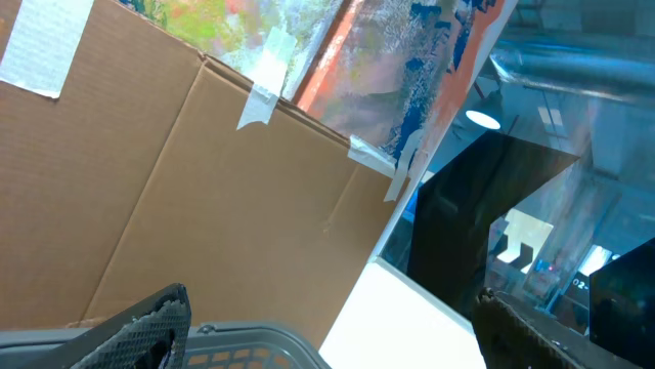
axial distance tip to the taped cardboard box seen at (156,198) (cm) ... 34
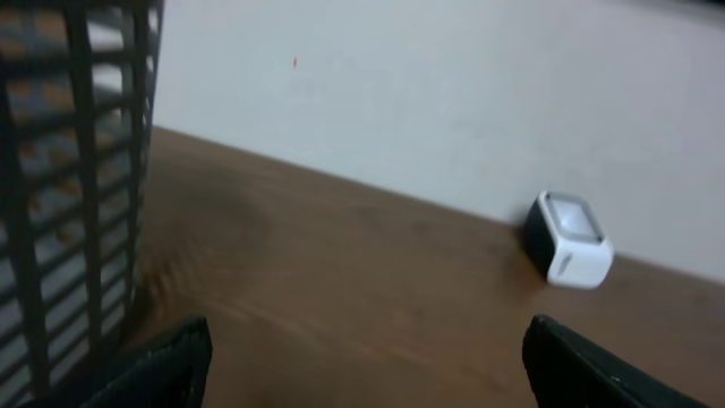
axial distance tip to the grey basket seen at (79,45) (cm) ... 9
